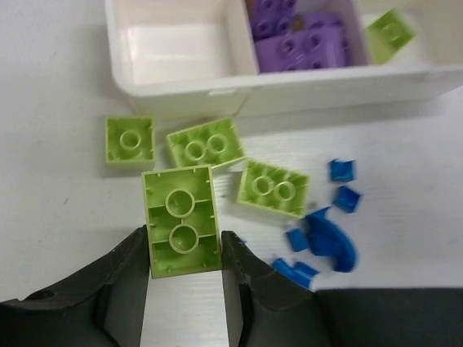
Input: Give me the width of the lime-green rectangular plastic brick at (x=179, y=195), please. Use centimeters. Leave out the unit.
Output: 3.2
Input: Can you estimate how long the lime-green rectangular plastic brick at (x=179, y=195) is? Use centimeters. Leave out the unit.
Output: 4.8
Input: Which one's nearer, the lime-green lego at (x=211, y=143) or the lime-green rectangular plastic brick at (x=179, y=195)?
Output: lime-green rectangular plastic brick
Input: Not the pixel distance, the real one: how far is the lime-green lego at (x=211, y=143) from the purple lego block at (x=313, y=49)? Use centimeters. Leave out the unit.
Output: 8.8
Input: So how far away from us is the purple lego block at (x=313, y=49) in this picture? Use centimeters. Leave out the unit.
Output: 20.1
